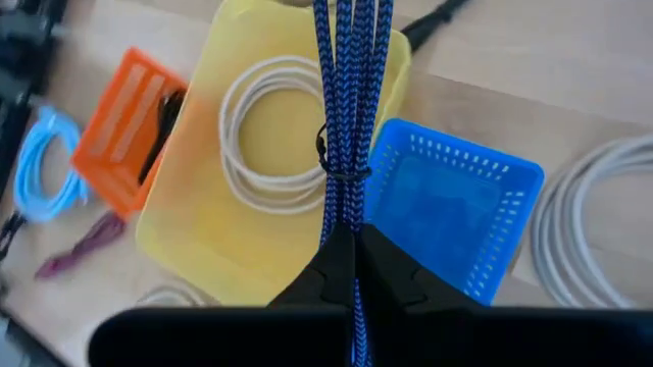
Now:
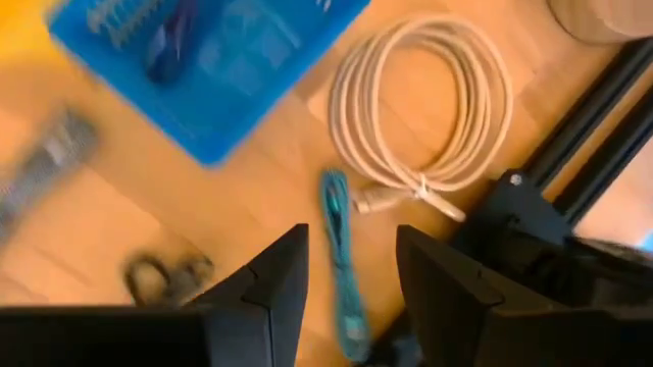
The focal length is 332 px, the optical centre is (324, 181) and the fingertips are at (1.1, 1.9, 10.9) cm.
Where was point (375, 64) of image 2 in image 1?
[571, 207]
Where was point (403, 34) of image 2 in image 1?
[599, 168]
